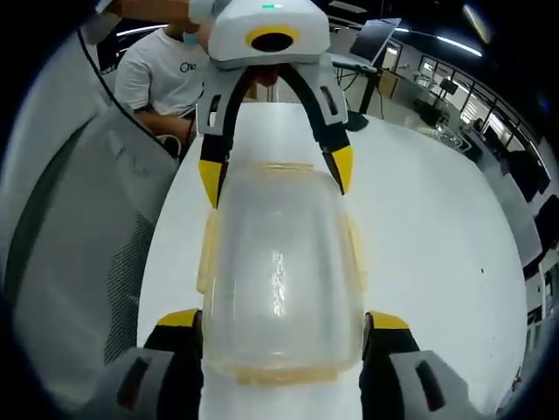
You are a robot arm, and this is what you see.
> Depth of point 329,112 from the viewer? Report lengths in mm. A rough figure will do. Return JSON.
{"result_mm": 125}
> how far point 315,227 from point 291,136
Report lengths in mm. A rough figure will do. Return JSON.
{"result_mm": 228}
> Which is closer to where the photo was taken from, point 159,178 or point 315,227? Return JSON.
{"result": "point 315,227"}
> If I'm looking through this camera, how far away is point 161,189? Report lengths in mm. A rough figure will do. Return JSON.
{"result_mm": 247}
